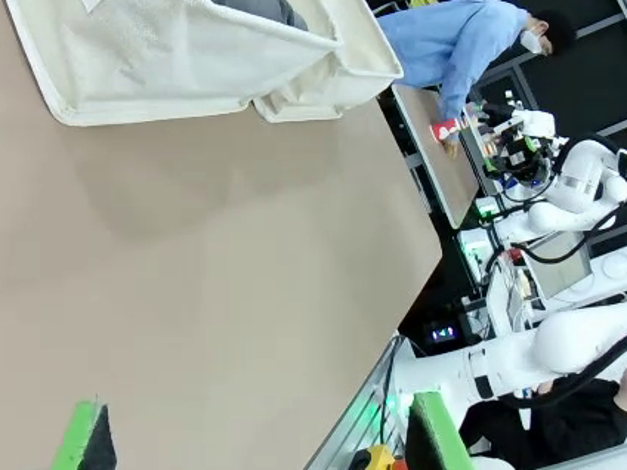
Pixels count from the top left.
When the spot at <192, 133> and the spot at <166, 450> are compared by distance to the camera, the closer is the spot at <166, 450>.
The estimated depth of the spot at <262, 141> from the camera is twenty-three inches.
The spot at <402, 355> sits forty-two inches from the camera.
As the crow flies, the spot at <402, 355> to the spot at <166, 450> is thirty-two inches.
